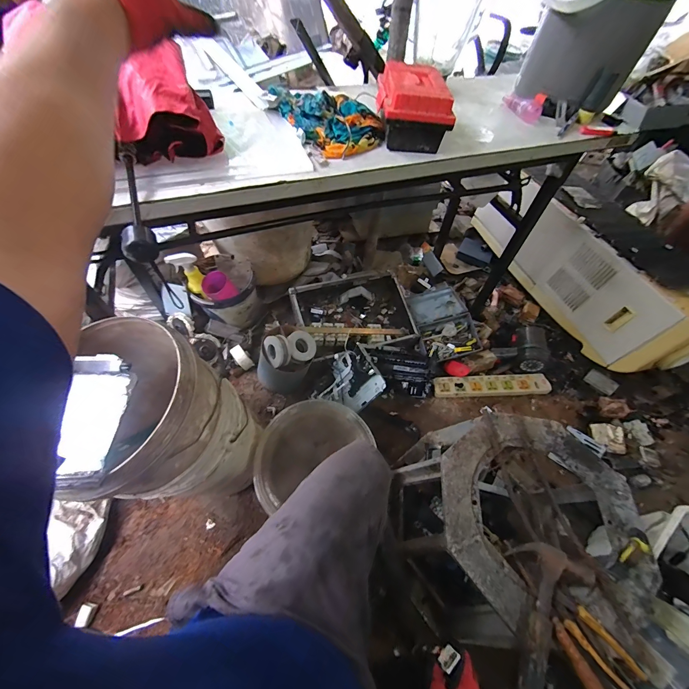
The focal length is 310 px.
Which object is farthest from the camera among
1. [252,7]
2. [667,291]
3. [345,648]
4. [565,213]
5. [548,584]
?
[252,7]

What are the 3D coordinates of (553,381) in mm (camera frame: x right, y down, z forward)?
(758, 134, 1115)

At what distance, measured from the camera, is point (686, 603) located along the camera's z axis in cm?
71.0

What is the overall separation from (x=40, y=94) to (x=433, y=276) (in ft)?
4.15

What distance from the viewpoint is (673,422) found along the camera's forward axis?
106.1 cm

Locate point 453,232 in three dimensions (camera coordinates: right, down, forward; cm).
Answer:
(53.4, -55.1, 150.5)

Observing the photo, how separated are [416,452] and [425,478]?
0.653 feet

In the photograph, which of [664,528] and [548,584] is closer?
[548,584]

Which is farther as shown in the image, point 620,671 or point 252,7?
point 252,7

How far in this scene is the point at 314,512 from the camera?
46.2 cm

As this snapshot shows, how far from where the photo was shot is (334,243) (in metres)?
1.47

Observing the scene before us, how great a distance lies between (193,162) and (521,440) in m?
0.85

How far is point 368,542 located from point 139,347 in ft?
1.95

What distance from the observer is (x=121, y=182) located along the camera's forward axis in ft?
1.49

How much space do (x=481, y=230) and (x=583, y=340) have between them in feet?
2.22

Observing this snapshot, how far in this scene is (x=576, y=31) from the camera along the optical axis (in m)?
0.65

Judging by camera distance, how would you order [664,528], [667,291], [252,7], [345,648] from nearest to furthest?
[345,648] < [664,528] < [667,291] < [252,7]

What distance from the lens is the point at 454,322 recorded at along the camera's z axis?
117.3cm

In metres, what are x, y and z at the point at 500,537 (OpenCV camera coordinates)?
(0.443, 0.549, 0.872)

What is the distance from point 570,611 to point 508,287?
1.11 metres

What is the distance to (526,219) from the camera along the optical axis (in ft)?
2.91

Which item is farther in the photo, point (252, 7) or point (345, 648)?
point (252, 7)

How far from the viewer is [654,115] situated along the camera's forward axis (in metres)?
1.72
